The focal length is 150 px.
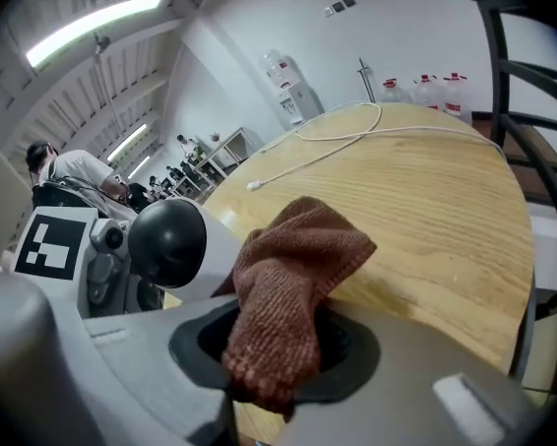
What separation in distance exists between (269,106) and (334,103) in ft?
3.090

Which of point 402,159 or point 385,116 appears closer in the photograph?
point 402,159

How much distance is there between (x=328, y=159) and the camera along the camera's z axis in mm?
221

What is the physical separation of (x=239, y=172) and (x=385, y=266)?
43.5 cm

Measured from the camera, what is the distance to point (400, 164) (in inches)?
5.38

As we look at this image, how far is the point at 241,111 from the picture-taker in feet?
7.205

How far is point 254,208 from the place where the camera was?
24.8cm

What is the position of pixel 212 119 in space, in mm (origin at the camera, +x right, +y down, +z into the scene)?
(-1446, -2271, 2699)

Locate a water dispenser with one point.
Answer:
[291, 91]

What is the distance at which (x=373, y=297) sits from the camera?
87 mm

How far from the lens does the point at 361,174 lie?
6.39 inches

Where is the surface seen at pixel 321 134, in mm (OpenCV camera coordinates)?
(97, -198, 298)

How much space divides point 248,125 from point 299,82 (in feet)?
4.394

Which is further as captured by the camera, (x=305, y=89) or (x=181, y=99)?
(x=181, y=99)

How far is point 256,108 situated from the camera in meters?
2.017

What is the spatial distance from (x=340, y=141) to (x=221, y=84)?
277.3cm

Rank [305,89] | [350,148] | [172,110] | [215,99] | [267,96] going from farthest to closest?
1. [172,110]
2. [215,99]
3. [267,96]
4. [305,89]
5. [350,148]

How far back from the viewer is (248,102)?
1.964 meters
